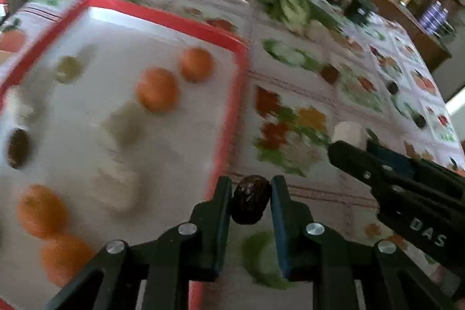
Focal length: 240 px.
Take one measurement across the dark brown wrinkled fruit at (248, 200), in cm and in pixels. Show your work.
Actual size: about 2.7 cm
Edge pixels: (239, 224), (260, 175)
Size in the image = sqrt((260 - 239)^2 + (224 - 175)^2) = 53 px
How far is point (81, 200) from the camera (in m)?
0.130
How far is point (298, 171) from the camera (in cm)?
21.3
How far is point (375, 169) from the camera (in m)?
0.129
